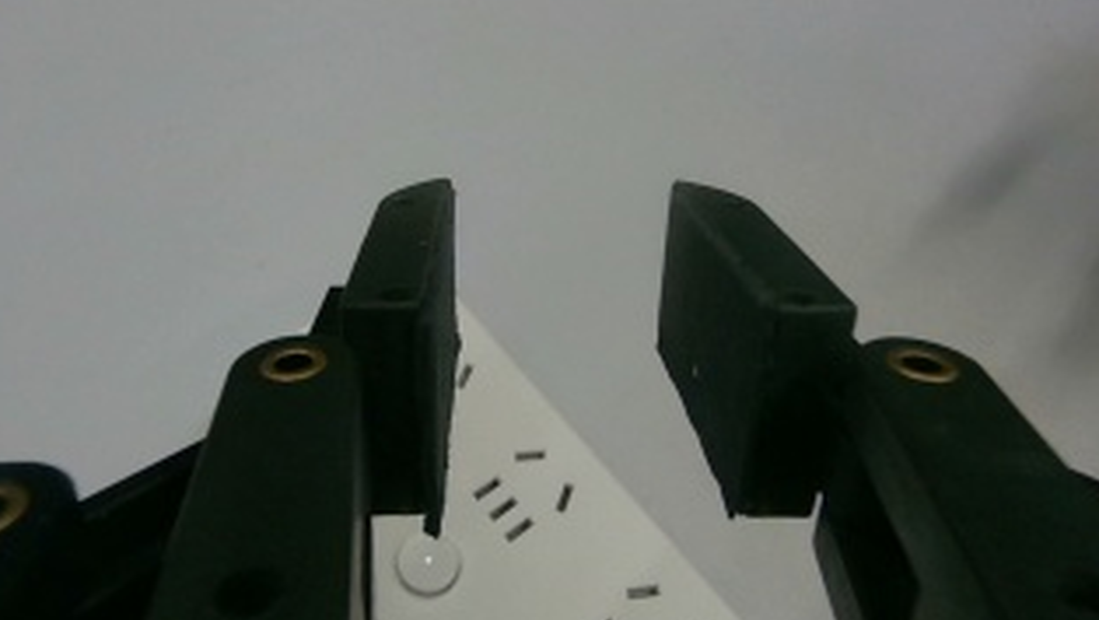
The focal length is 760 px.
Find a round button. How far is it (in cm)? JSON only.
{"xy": [428, 562], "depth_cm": 17.5}
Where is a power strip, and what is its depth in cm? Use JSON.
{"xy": [547, 607], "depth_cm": 17.3}
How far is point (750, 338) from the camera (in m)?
0.079
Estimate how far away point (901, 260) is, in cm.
29.3
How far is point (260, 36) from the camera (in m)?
0.340
